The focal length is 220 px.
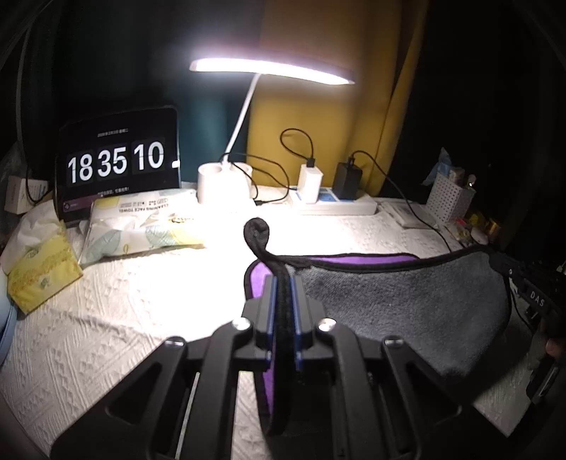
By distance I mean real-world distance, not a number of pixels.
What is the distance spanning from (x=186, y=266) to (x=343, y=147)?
35.6 centimetres

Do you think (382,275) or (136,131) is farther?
(136,131)

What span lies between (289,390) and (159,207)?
11.36 inches

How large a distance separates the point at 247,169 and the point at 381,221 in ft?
0.939

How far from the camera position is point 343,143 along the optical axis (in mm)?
397

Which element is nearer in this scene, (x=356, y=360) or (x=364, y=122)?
(x=356, y=360)

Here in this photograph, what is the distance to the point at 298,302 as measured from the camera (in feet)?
0.309

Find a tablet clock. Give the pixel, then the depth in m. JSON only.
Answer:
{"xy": [117, 162], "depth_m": 0.276}

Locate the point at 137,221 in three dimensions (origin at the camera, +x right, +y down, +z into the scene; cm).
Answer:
(-19.5, -1.0, 24.7)

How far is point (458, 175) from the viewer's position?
0.387m

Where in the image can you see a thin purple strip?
(354,261)

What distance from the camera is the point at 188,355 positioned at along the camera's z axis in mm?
65

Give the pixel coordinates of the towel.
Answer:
[396,304]

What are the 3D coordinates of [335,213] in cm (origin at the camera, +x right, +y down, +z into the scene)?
(10.5, -2.8, 41.3)

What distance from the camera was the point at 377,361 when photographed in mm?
61

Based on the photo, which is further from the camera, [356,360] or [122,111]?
[122,111]

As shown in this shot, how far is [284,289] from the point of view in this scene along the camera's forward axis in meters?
0.121

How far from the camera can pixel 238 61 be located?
135mm

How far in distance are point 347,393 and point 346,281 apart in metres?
0.095

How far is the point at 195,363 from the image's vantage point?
0.064 m

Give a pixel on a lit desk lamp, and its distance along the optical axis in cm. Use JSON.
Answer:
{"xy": [219, 180], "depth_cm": 33.5}
